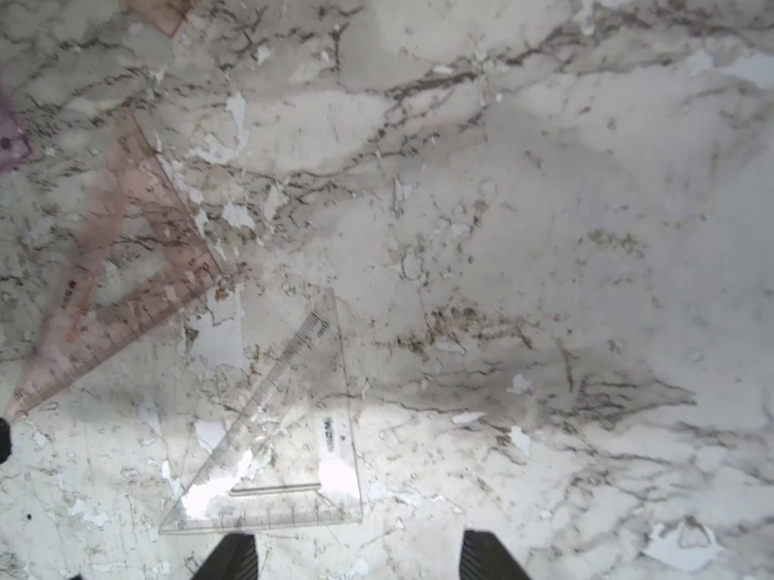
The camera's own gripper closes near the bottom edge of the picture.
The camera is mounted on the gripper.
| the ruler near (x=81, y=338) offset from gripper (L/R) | left by 11.0 cm |
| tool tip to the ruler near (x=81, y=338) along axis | 8.5 cm |
